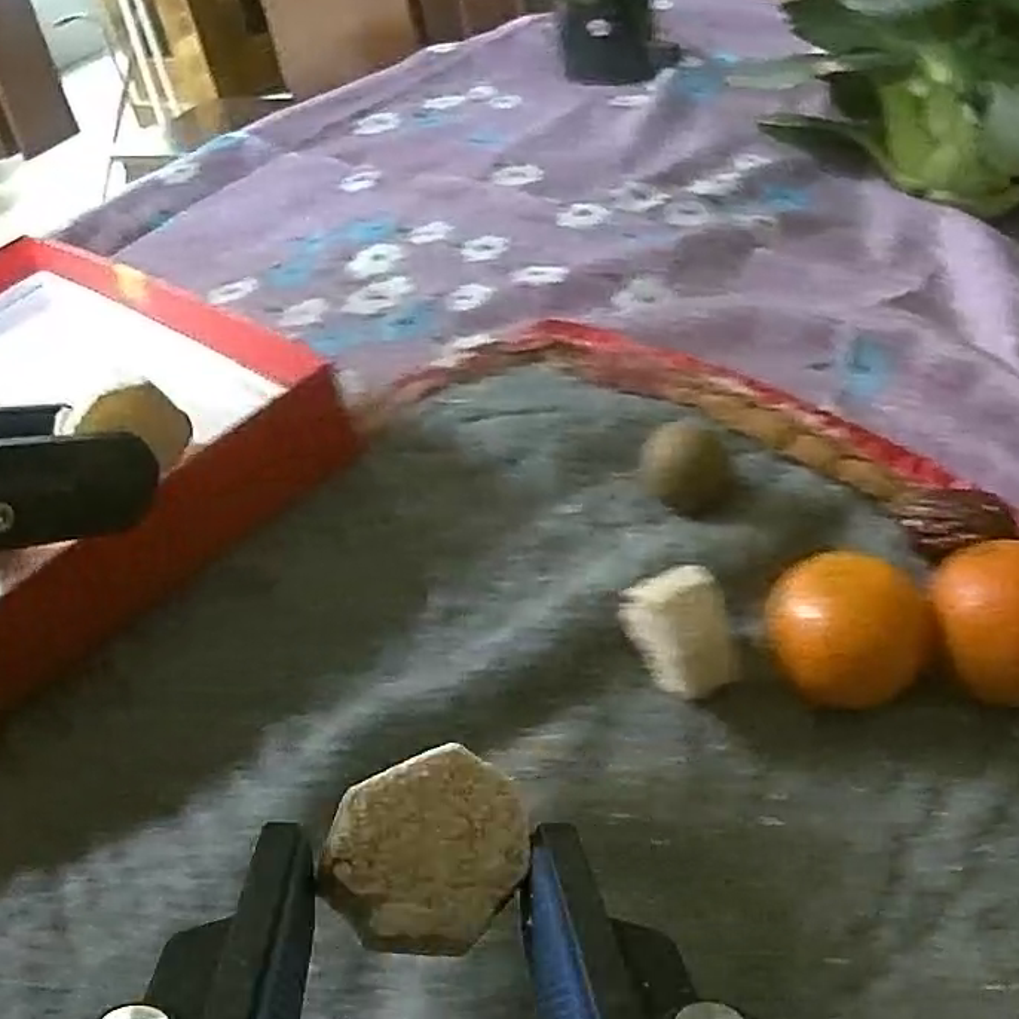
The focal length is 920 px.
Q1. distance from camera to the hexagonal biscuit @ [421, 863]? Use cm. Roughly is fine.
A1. Close to 11 centimetres.

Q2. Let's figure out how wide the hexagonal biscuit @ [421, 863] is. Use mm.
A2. Best guess: 24 millimetres.

